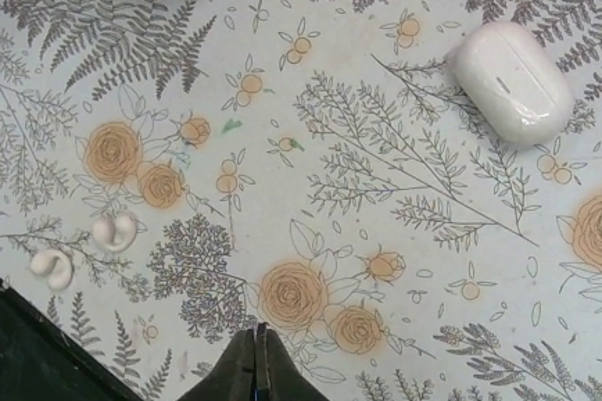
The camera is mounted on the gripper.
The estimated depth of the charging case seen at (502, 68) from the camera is 26.8 centimeters.
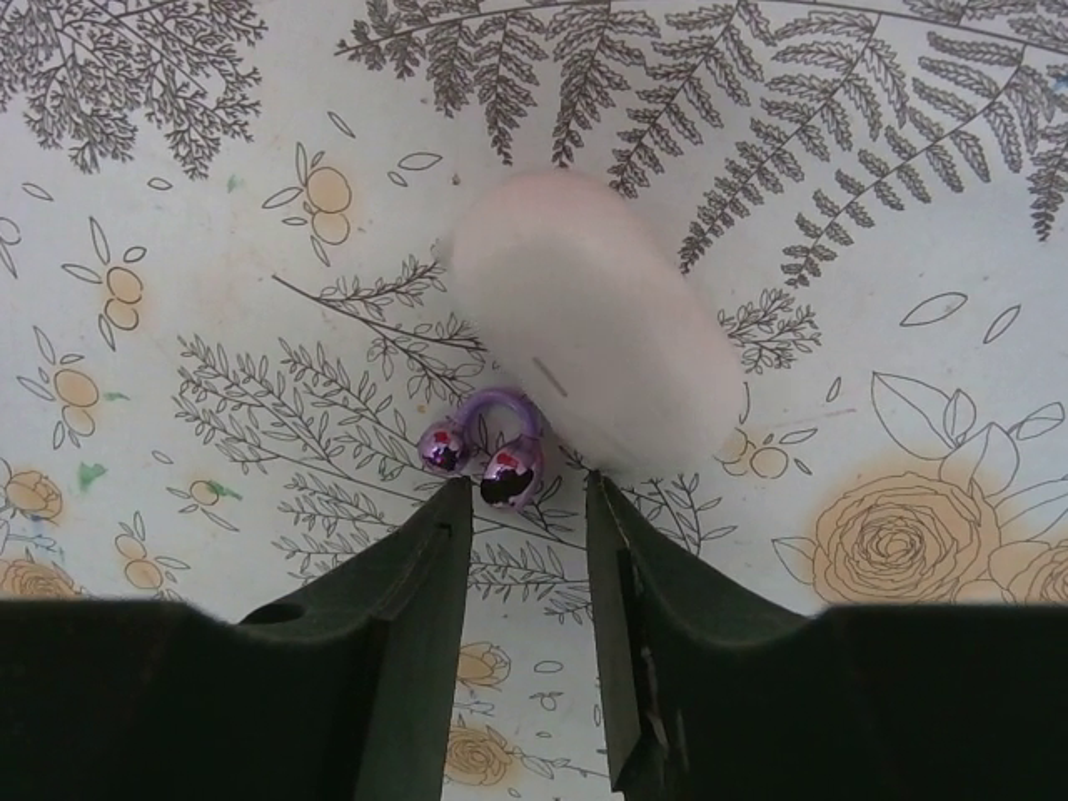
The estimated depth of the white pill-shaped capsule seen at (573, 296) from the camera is 13.0 centimeters.
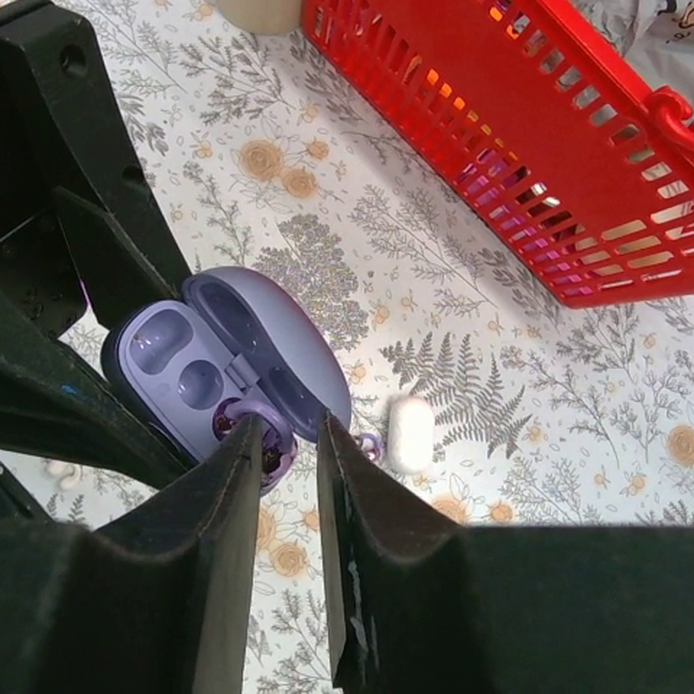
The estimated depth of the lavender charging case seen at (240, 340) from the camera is 15.6 centimeters.
